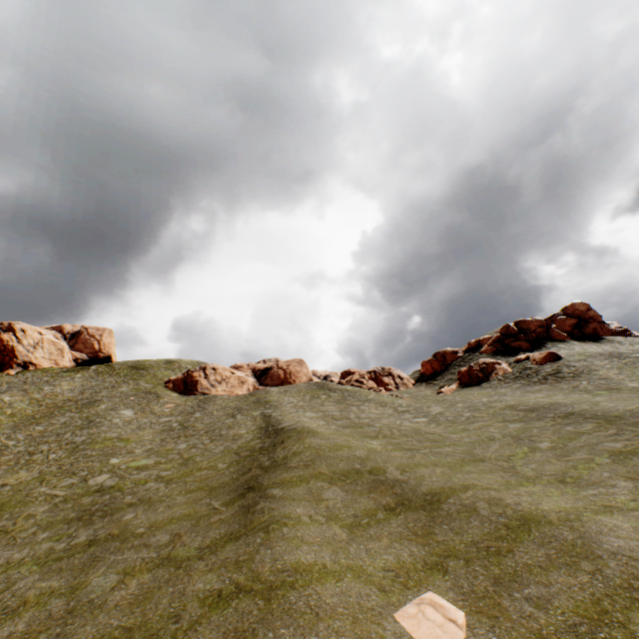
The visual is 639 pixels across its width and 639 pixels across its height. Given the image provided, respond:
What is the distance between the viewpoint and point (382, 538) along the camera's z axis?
36.3ft

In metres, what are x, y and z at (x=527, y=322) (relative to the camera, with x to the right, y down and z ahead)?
(31.62, 0.53, 48.53)

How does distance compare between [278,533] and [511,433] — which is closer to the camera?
[278,533]

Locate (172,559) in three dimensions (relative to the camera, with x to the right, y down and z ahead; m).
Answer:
(-5.21, 8.50, 11.30)

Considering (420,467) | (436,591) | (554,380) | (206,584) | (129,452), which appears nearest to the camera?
(436,591)

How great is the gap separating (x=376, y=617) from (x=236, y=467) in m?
14.2

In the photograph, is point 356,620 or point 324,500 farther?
point 324,500

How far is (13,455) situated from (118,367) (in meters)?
41.2

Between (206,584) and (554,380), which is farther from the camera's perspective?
(554,380)

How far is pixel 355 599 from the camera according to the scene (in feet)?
26.7

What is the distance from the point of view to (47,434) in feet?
100

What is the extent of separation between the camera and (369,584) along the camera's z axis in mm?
8766

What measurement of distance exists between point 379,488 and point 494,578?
20.2ft

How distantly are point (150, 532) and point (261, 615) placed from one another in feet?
27.7

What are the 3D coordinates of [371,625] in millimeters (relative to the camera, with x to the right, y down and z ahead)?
(1205, 7038, 7348)

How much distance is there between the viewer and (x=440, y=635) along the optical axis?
278 inches

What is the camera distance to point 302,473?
16.1 m

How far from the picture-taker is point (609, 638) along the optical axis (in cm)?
640

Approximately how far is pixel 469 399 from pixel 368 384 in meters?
15.4

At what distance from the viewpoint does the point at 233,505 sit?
14.4m

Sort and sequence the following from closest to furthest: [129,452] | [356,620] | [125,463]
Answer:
[356,620] < [125,463] < [129,452]

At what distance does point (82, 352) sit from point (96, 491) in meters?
62.6

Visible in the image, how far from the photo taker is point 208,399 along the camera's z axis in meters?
45.5
